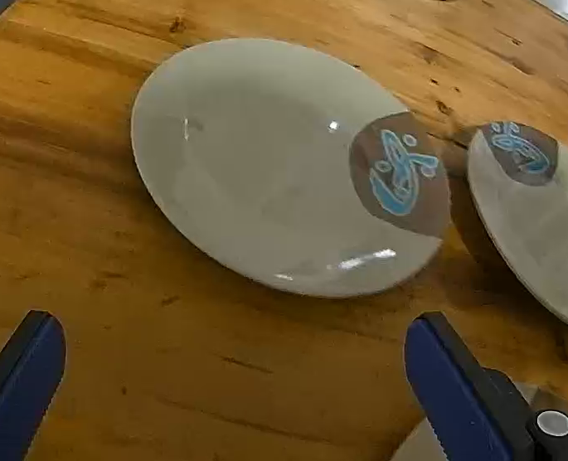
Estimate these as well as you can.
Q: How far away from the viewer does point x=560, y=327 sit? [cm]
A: Looks like 24.5 cm.
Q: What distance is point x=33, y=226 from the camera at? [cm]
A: 18.1 cm from the camera.
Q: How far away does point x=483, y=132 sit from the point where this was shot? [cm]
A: I'd estimate 28.5 cm.
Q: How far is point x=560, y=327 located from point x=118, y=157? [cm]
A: It's about 24.2 cm.
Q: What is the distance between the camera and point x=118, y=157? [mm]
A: Point x=118, y=157 sits about 213 mm away.
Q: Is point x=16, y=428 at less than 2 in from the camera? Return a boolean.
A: False
